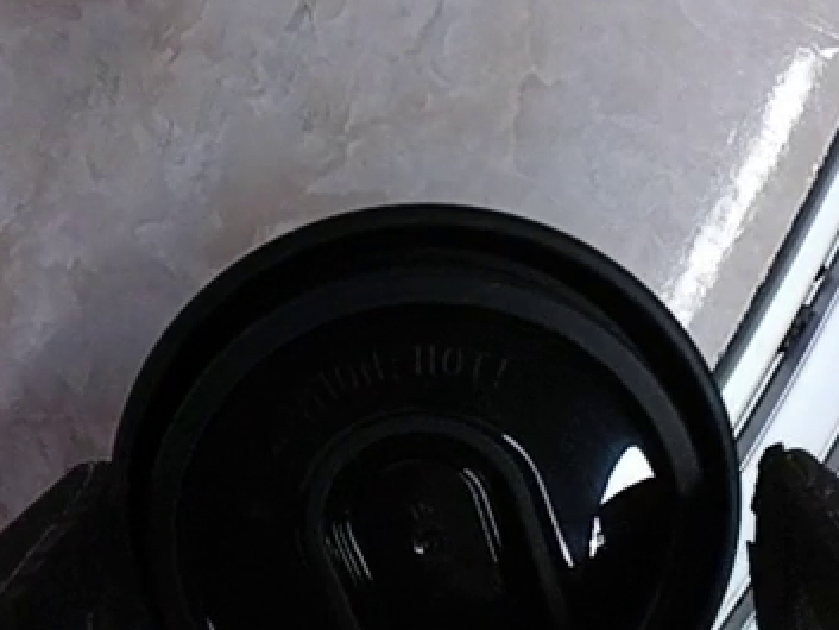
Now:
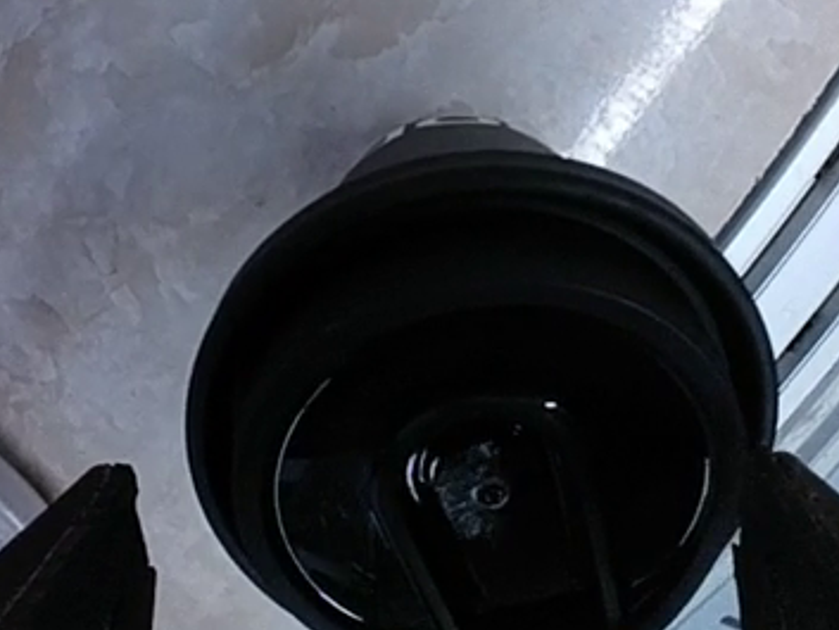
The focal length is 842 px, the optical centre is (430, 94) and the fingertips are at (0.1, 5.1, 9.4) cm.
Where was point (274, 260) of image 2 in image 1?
[212, 303]
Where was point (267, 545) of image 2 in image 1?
[181, 591]
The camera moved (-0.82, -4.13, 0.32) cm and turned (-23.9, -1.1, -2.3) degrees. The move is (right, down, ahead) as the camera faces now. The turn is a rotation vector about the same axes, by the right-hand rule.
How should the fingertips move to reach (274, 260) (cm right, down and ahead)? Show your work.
Match in image 1: (212, 303)
Lens distortion: small
Corrected for the turn = (212, 303) rotated by (23.9, 1.1, 2.3) degrees = (231, -62)
Shift in y = -62 - 260 = -322 px
Pixels from centre = -62 - 94 = -156 px
Depth = (focal length * move down - pixels from centre * move ahead) / shift = (842 * (-4.13) - (-156) * 0.32) / (-322) = (-3477.46 - (-49.92)) / (-322) = -3427.54 / (-322) = 10.6 cm
Right of the camera = (x - centre x) * depth / focal length = (274 - 430) * 10.6 / 842 = -2.0 cm
Down from the camera = (y - centre y) * depth / focal length = (260 - 94) * 10.6 / 842 = 2.1 cm
From the fingertips = (right, down, depth) - fingertips = (-2.0, 2.1, 10.6) - (0.1, 5.1, 9.4) = (-2.1, -3.0, 1.2) cm
Would the fingertips close on that exact spot? no
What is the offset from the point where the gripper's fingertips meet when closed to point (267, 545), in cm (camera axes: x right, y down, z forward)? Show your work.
Match in image 1: (181, 591)
Lens distortion: large, but it has little effect on this depth
Corrected for the turn = (181, 591) rotated by (23.9, 1.1, 2.3) degrees = (219, 183)
Shift in y = 183 - 545 = -362 px
Pixels from centre = 183 - 94 = 89 px
Depth = (focal length * move down - pixels from centre * move ahead) / shift = (842 * (-4.13) - 89 * 0.32) / (-362) = (-3477.46 - 28.48) / (-362) = -3505.94 / (-362) = 9.7 cm
Right of the camera ~ -2.1 cm
Down from the camera ~ 5.8 cm
From the fingertips = (right, down, depth) - fingertips = (-2.1, 5.8, 9.7) - (0.1, 5.1, 9.4) = (-2.2, 0.7, 0.3) cm
Would the fingertips close on that exact spot? maybe
